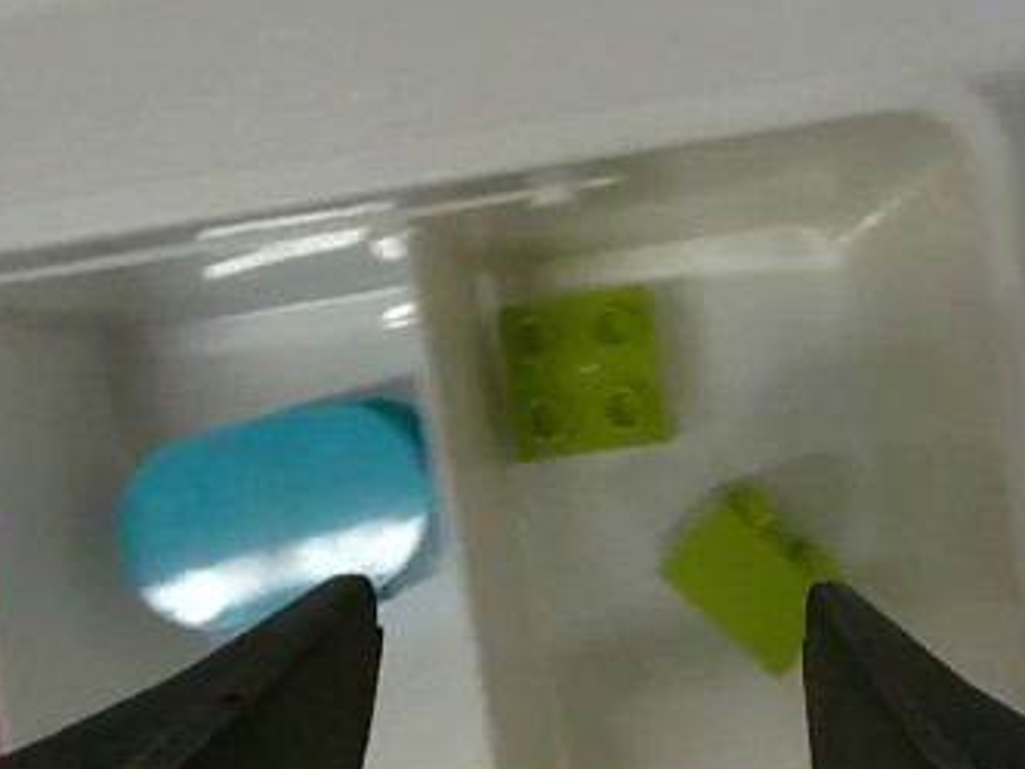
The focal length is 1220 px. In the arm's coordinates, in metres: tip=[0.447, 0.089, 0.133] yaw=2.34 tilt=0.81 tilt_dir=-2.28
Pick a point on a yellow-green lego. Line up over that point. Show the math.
Yellow-green lego: at (739, 563)
Where the gripper would land: (659, 510)
Error right in the picture ≈ 0.018 m
Error up in the picture ≈ -0.007 m
Picture right, in the arm's axes = (cos(yaw), sin(yaw)) = (cos(2.34), sin(2.34)) = (-0.696, 0.718)
Picture up, in the arm's axes = (-sin(yaw), cos(yaw)) = (-0.718, -0.696)
Move = error right × picture right + error up × picture up = 0.018 × (-0.696, 0.718) + (-0.007) × (-0.718, -0.696) = (-0.008, 0.018) m
Goal = tip + move = (0.447, 0.089) + (-0.008, 0.018) = (0.439, 0.107) m
Length of the move = √((-0.008)² + 0.018²) = 0.01970 m
Lined up before moving (within 0.02 m)? 0.01970 < 0.02, so yes
